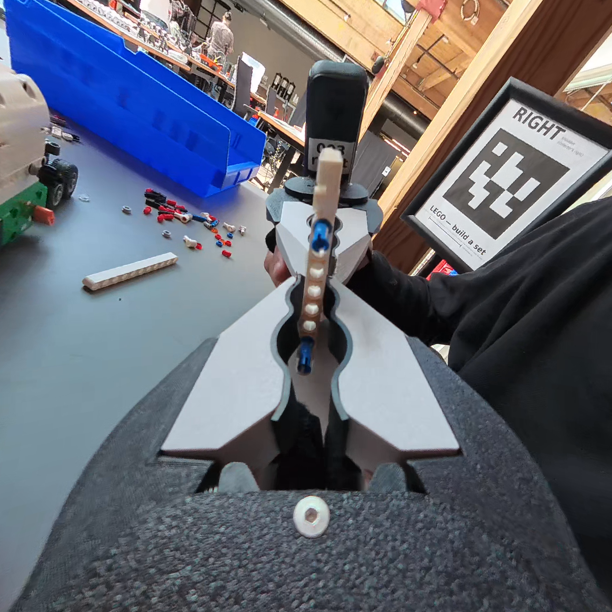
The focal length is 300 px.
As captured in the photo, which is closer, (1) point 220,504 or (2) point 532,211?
(1) point 220,504

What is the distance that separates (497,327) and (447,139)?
1.905 feet

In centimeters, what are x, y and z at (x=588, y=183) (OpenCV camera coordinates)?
(46.4, -20.0, 47.0)

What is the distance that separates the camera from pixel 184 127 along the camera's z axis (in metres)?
0.390

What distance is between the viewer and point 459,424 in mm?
67

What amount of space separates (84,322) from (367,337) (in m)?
0.181

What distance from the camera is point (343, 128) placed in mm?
238

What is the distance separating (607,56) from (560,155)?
10.421 feet

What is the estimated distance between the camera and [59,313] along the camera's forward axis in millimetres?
183

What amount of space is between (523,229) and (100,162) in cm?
66.7

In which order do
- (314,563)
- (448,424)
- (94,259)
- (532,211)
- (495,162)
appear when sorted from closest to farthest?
(314,563), (448,424), (94,259), (532,211), (495,162)

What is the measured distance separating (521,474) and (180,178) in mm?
484

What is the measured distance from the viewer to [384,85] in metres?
4.276

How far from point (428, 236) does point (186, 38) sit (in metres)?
4.543

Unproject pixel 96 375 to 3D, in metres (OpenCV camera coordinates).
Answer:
(-0.114, 0.038, 0.166)

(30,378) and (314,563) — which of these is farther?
(30,378)

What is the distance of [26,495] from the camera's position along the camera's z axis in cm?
11.6

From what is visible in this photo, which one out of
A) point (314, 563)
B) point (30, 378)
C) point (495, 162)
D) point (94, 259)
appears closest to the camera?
point (314, 563)

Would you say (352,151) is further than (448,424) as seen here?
Yes

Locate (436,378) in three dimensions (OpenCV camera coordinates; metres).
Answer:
(0.037, 0.020, 0.080)

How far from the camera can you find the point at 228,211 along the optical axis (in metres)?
0.451

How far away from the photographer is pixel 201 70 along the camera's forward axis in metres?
3.821

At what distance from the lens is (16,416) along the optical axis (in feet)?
0.439
